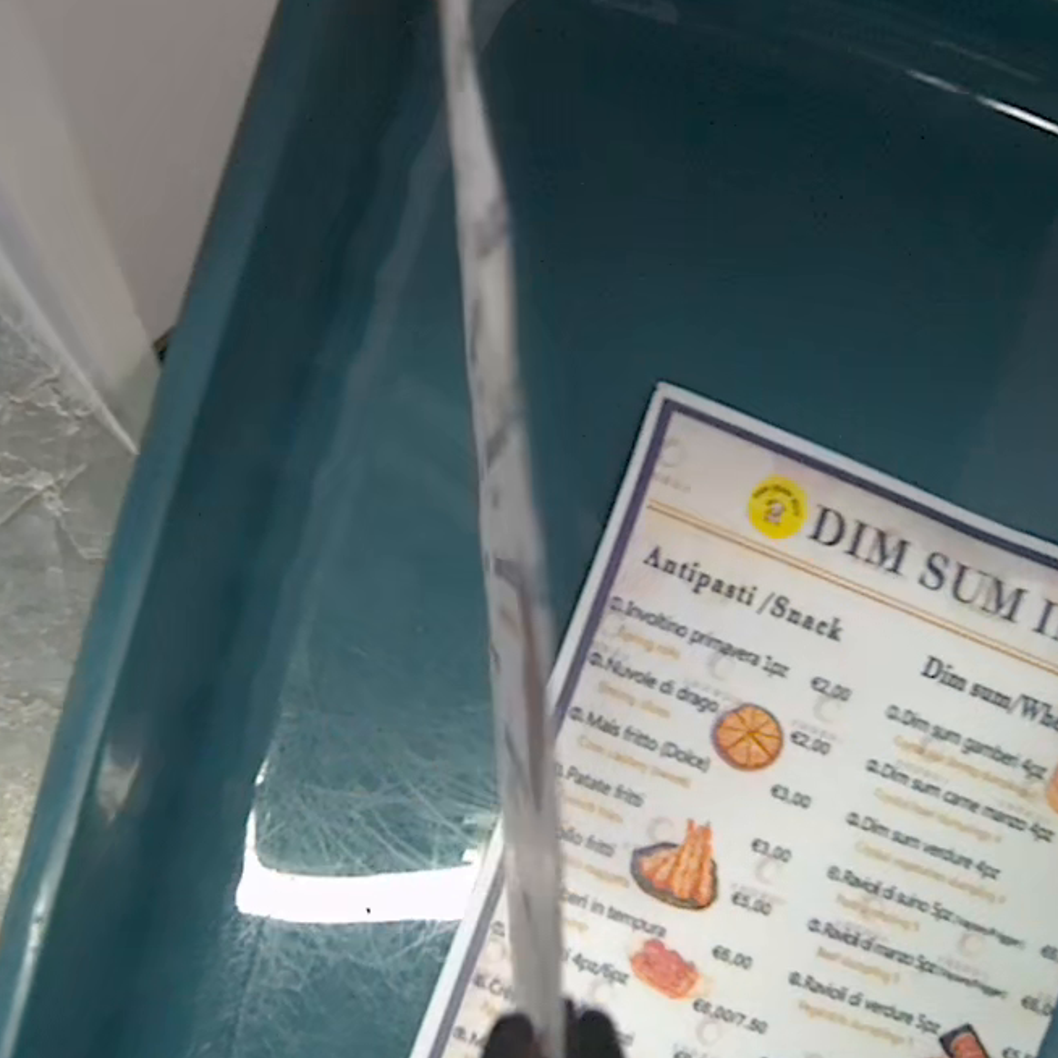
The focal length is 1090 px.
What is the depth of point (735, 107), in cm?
24.3
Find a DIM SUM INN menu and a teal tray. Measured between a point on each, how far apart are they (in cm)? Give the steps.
DIM SUM INN menu: pixel (869, 706), depth ≈ 25.0 cm
Teal tray: pixel (1019, 152), depth ≈ 24.6 cm
Offset across the image ≈ 12.2 cm
Depth offset = 25.0 - 24.6 = 0.4 cm
Straight-line distance = √(offset across the image² + depth offset²) = √(12.2² + 0.4²) = 12.2 cm
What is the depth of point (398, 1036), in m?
0.253
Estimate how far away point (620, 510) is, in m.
0.245
